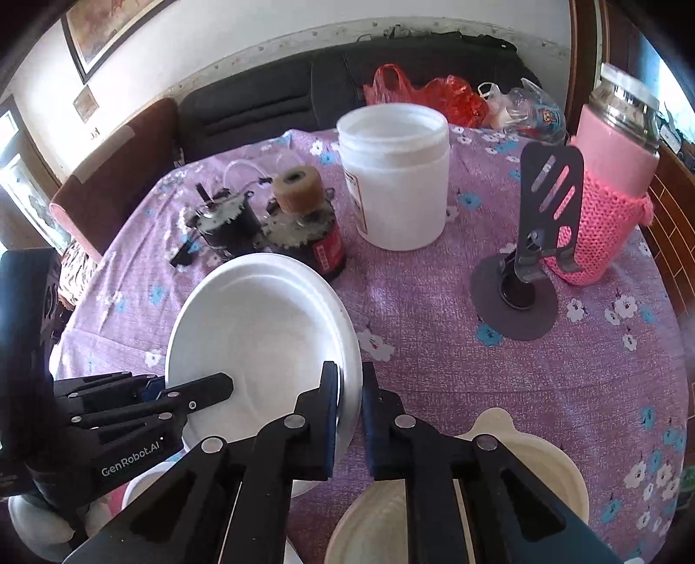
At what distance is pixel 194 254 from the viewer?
28.7cm

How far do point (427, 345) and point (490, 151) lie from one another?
297 millimetres

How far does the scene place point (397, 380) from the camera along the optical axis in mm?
168

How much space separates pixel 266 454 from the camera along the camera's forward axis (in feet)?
0.202

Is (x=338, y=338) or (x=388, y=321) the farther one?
(x=388, y=321)

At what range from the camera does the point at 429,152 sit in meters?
0.149

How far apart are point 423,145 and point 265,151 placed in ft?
1.103

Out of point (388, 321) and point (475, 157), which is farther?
point (475, 157)

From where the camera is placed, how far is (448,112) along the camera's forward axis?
0.695 metres

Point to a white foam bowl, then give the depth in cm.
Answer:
(260, 329), 16.3 cm

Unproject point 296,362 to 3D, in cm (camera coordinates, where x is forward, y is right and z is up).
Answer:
(15.8, -2.9, -3.9)

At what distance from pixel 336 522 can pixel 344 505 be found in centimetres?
1.5

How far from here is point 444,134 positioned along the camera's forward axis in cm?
14.6

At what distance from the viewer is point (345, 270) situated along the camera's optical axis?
8.89 inches

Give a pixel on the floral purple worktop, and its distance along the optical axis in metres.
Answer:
(434, 303), 0.195 metres

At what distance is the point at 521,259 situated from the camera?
0.448 feet

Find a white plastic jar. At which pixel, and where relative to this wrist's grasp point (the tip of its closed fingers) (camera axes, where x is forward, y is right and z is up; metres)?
[395,173], offset (0.031, 0.033, 0.120)

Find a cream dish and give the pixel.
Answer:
[521,455]

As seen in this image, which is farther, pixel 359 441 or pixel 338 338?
pixel 359 441

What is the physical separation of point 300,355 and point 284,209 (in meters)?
0.100

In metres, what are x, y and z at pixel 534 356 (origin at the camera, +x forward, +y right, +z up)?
(0.156, 0.141, -0.042)
